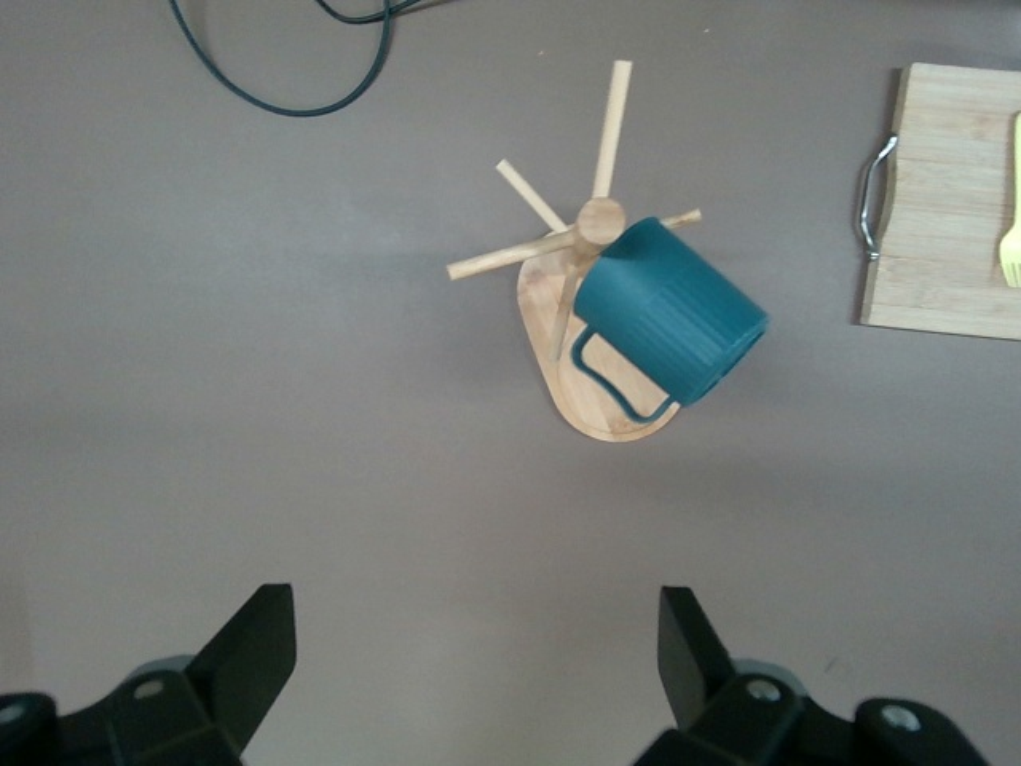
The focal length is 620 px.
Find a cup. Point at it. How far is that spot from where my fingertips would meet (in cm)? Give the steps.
Where the fingertips would meet: pixel (476, 623), depth ≈ 16.4 cm
Cup: pixel (675, 318), depth ≈ 34.9 cm
Forward = object depth - fingertip depth = 34.9 - 16.4 = 18.5 cm
Right of the fingertips ≈ 10.1 cm
Down from the fingertips ≈ -10.3 cm
Total distance = √(forward² + right² + down²) = √(18.5² + 10.1² + (-10.3)²) = 23.5 cm
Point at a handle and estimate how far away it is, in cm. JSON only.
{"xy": [890, 142], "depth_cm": 57.1}
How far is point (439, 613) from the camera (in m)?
0.66
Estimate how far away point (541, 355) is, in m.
0.61
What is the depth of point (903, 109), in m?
0.56
